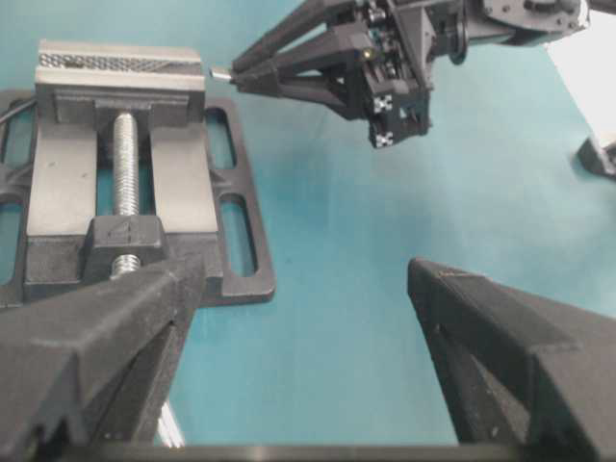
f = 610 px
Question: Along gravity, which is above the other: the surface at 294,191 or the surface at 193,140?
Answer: The surface at 193,140

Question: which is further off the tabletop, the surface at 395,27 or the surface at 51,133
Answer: The surface at 395,27

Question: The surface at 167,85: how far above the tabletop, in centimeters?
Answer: 5.3 centimetres

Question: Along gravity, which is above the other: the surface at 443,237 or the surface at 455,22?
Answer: The surface at 455,22

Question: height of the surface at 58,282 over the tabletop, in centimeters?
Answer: 2.5 centimetres

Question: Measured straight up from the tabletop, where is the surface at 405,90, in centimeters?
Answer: 9.8 centimetres

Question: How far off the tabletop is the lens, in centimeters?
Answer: 27.2 centimetres

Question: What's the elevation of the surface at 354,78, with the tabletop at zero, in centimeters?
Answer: 9.0 centimetres

